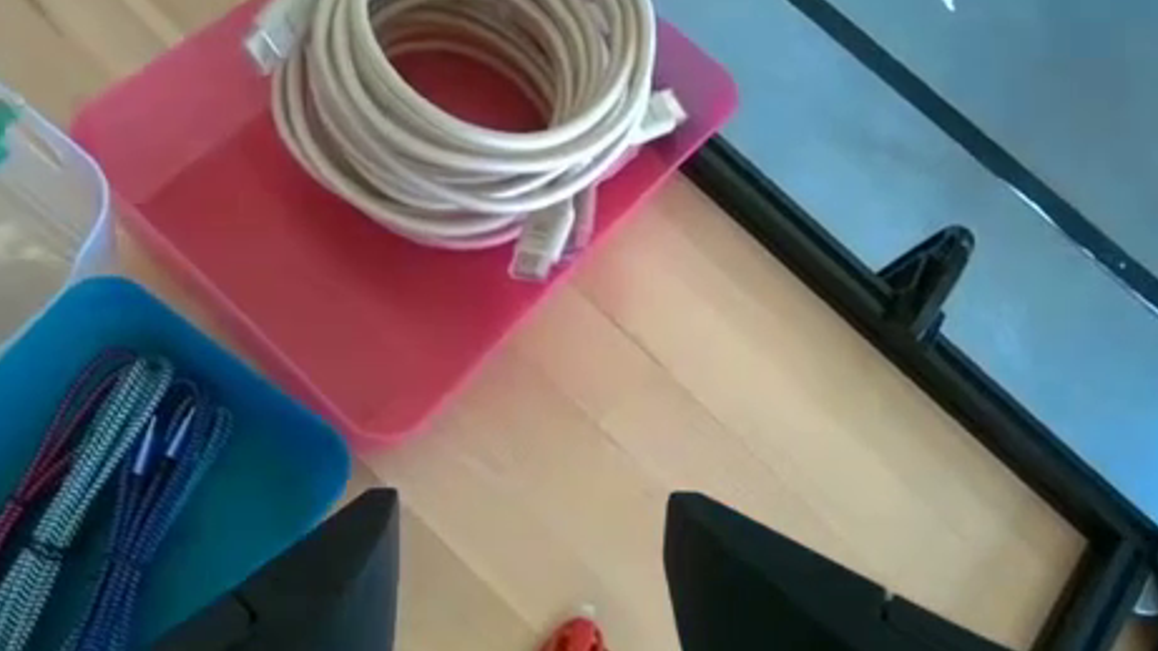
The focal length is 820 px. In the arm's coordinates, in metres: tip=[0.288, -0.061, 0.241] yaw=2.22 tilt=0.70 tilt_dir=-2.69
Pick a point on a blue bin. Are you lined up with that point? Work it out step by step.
Blue bin: at (247, 471)
Where the gripper would land if lowered vertically: (389, 619)
Gap right in the picture ≈ -0.064 m
Gap up in the picture ≈ 0.060 m
Picture right, in the arm's axes = (cos(yaw), sin(yaw)) = (cos(2.22), sin(2.22)) = (-0.605, 0.797)
Picture up, in the arm's axes = (-sin(yaw), cos(yaw)) = (-0.797, -0.605)
Move = gap right × picture right + gap up × picture up = -0.064 × (-0.605, 0.797) + 0.060 × (-0.797, -0.605) = (-0.009, -0.087) m
New position = tip + move = (0.288, -0.061) + (-0.009, -0.087) = (0.279, -0.148) m
Length of the move = √((-0.009)² + (-0.087)²) = 0.087 m
Lined up (within 0.02 m)? 0.087 ≥ 0.02, so no
